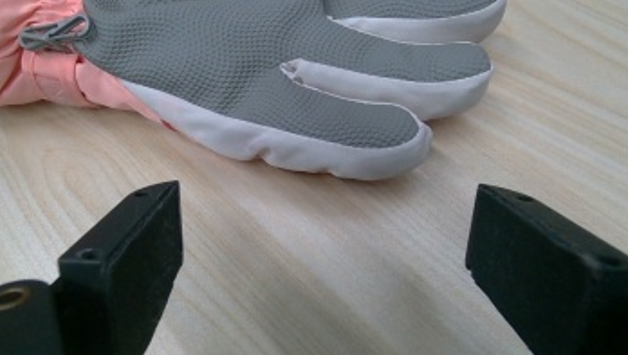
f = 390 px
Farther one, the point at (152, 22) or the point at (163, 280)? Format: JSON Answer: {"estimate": "point at (152, 22)"}
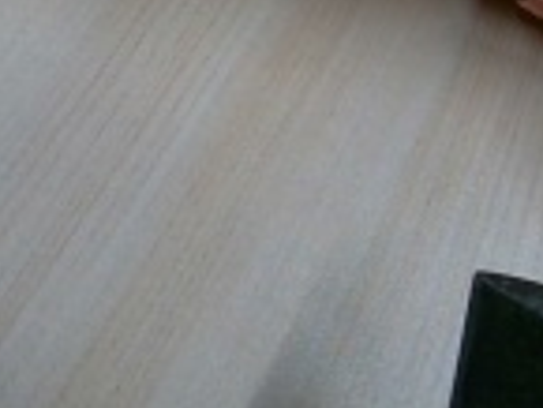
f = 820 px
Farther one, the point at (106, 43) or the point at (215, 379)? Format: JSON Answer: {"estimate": "point at (106, 43)"}
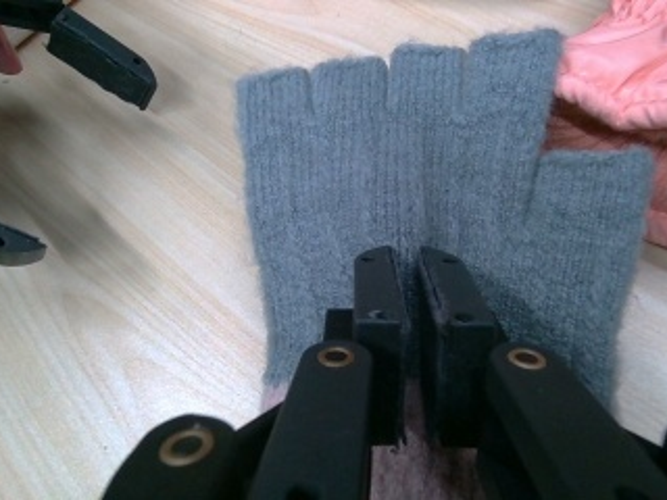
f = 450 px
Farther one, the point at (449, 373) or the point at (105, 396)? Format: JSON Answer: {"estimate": "point at (105, 396)"}
